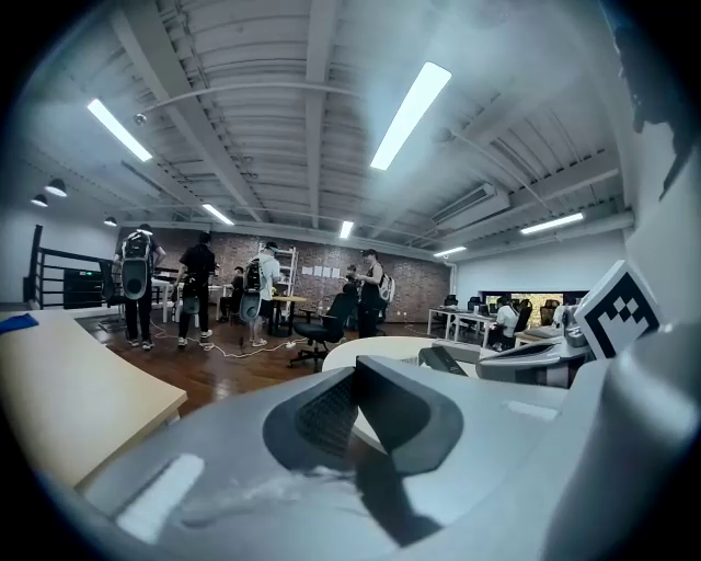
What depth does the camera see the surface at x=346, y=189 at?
Approx. 283 cm
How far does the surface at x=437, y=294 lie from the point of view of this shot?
Approx. 530 cm
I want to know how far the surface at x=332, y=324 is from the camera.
Approx. 191 cm
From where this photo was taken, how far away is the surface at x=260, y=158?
Approx. 206 cm
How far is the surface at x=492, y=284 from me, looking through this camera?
Approx. 400 cm
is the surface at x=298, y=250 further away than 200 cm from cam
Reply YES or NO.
YES
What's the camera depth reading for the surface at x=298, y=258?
Approx. 459 cm
